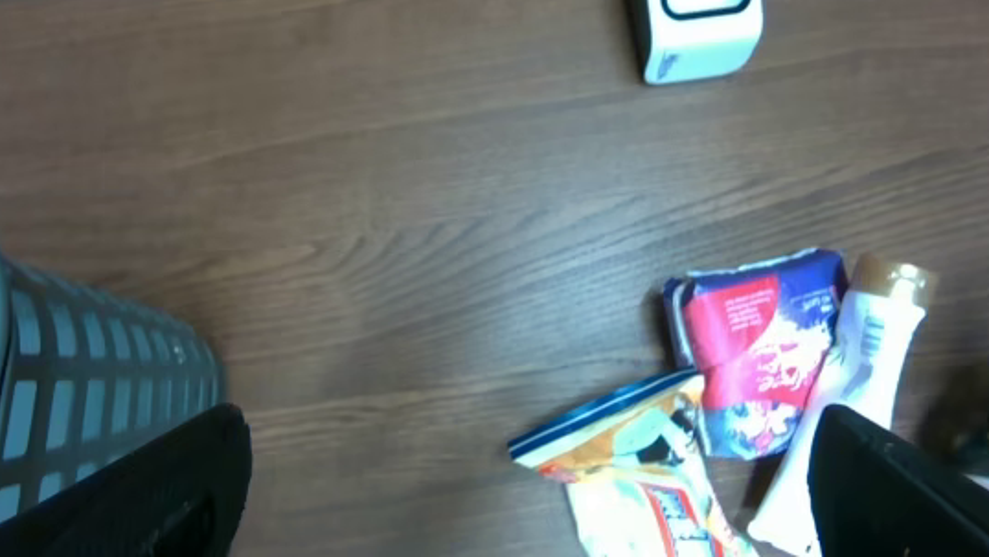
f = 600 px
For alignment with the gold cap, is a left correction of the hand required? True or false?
false
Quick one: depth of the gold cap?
382 mm
